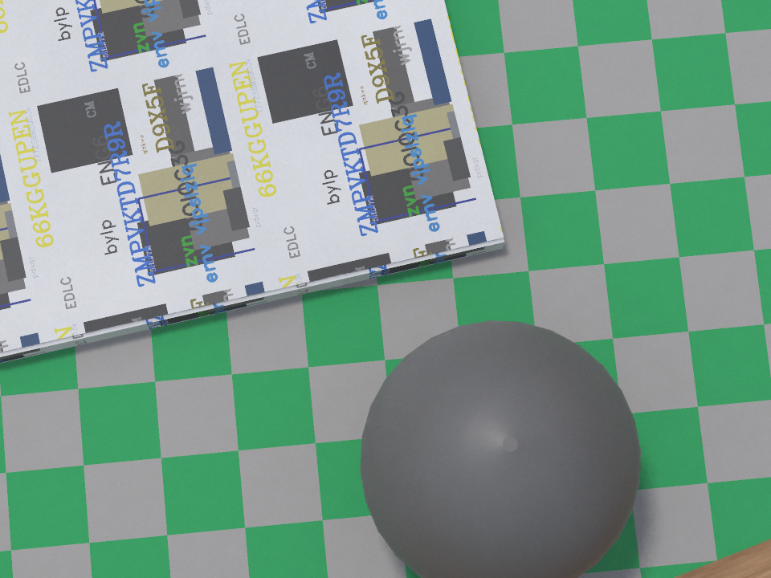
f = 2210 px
<question>i need the depth for the ball at [499, 455]</question>
<answer>19 inches</answer>
<question>what is distance of the surface at [710, 482] to the camera</question>
<answer>22 inches</answer>
<question>What depth does the camera see the surface at [138, 172] at?</question>
<answer>22 inches</answer>
